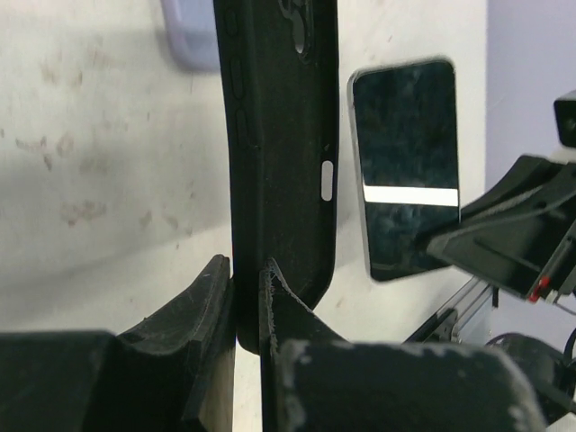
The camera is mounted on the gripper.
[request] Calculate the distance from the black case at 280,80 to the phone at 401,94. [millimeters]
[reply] approx 136 mm
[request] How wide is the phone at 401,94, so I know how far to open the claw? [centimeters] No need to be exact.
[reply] Around 7 cm, I'd say.
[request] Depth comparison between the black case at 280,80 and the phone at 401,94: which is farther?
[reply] The phone, it's more distant.
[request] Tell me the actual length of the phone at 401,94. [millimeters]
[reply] 140 mm or so.
